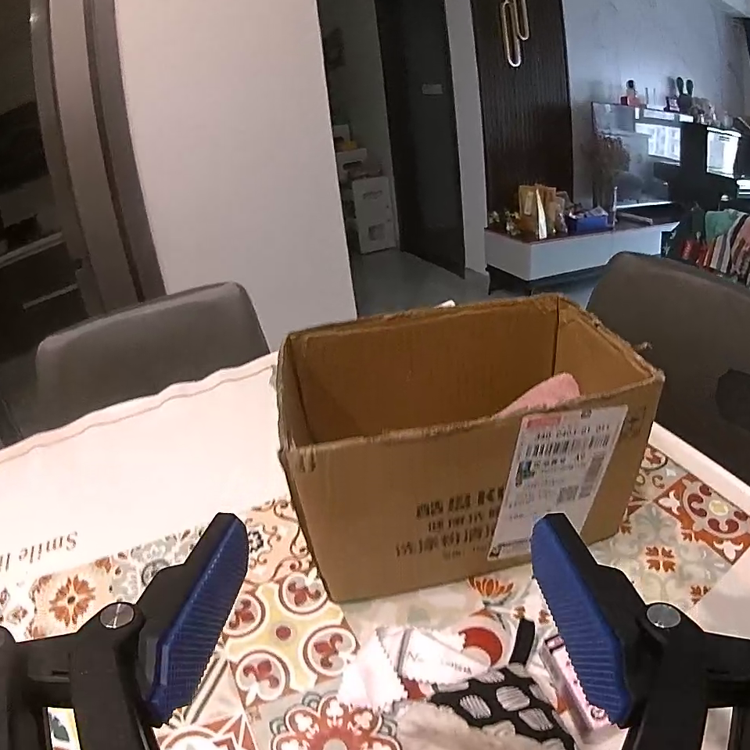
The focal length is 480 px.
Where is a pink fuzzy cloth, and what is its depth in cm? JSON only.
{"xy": [549, 388], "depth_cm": 35.4}
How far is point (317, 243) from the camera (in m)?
1.436
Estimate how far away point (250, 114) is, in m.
1.156
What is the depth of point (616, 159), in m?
2.350
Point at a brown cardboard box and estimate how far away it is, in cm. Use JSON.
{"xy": [396, 448], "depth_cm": 24.6}
